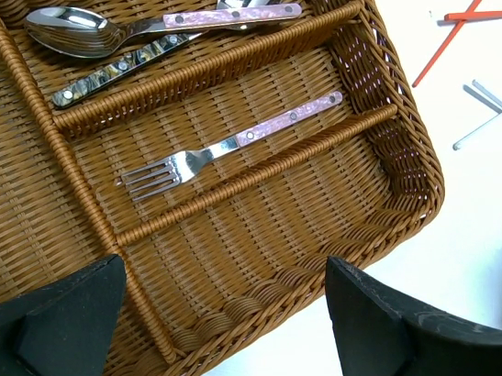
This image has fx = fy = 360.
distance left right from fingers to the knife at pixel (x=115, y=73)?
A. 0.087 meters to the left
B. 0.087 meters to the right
A. 0.087 meters to the left
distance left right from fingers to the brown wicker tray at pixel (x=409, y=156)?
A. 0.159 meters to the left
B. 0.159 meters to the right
B. 0.159 meters to the right
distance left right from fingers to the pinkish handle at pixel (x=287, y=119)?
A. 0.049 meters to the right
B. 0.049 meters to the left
A. 0.049 meters to the right
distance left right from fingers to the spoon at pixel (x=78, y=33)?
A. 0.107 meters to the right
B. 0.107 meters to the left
B. 0.107 meters to the left
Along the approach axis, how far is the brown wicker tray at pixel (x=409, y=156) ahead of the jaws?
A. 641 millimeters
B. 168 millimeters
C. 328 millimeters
B. 168 millimeters
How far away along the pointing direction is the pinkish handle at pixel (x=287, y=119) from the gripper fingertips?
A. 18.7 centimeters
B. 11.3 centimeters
A. 18.7 centimeters
